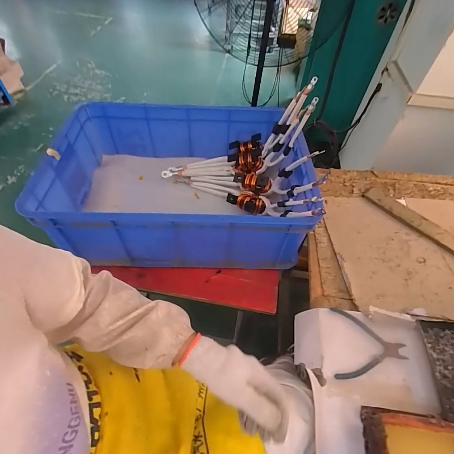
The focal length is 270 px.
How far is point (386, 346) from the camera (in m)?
0.514
